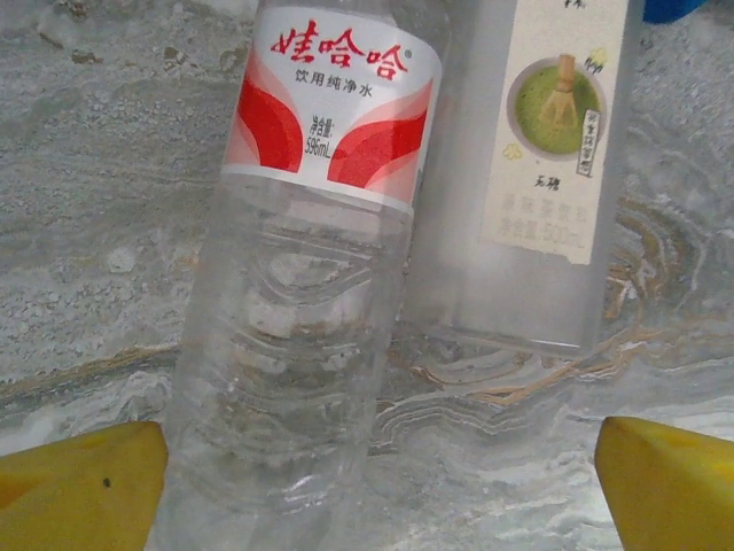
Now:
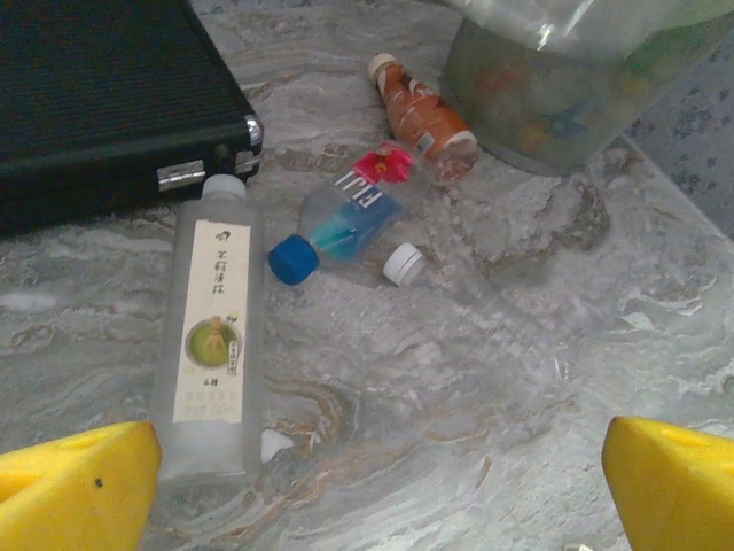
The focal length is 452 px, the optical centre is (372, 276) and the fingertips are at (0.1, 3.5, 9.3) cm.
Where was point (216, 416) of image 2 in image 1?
[551, 246]
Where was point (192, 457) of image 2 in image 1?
[498, 306]
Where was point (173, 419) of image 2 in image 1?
[481, 238]
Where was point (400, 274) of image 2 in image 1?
out of view
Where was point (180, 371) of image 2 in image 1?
[497, 151]
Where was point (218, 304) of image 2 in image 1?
[573, 31]
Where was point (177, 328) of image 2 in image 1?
[494, 67]
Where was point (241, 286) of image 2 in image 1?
[616, 2]
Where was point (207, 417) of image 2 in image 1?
[535, 244]
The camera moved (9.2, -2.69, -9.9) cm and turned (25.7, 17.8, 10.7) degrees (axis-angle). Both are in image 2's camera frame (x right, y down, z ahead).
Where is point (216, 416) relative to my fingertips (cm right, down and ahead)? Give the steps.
In image 1: (551, 246)
Lens distortion: small
Without the rotation = (551, 246) rotated by (-25.7, -17.8, -10.7) degrees = (417, 432)
Shift in x = 417 − 216 = 201 px
Pixels from centre = 417 − 372 = 45 px
Depth = (focal length × move right − pixels from centre × move ahead) ÷ shift = (452 × 9.2 − 45 × (-9.9)) ÷ 201 = (4158.4 − (-445.5)) ÷ 201 = 4603.9 ÷ 201 = 22.9 cm
Right of the camera = (x − centre x) × depth ÷ focal length = (216 − 372) × 22.9 ÷ 452 = -7.9 cm
Down from the camera = (y − centre y) × depth ÷ focal length = (416 − 276) × 22.9 ÷ 452 = 7.1 cm
From the fingertips = (right, down, depth) − fingertips = (-7.9, 7.1, 22.9) − (0.1, 3.5, 9.3) = (-8.0, 3.6, 13.6) cm
Between the fingers? no
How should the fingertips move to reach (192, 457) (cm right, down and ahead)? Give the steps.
In image 1: (498, 306)
Lens distortion: small
Without the rotation = (498, 306) rotated by (-25.7, -17.8, -10.7) degrees = (384, 512)
Shift in x = 384 − 192 = 192 px
Pixels from centre = 384 − 372 = 12 px
Depth = (focal length × move right − pixels from centre × move ahead) ÷ shift = (452 × 9.2 − 12 × (-9.9)) ÷ 192 = (4158.4 − (-118.8)) ÷ 192 = 4277.2 ÷ 192 = 22.3 cm
Right of the camera = (x − centre x) × depth ÷ focal length = (192 − 372) × 22.3 ÷ 452 = -8.9 cm
Down from the camera = (y − centre y) × depth ÷ focal length = (457 − 276) × 22.3 ÷ 452 = 8.9 cm
From the fingertips = (right, down, depth) − fingertips = (-8.9, 8.9, 22.3) − (0.1, 3.5, 9.3) = (-9.0, 5.4, 13.0) cm
Between the fingers? no
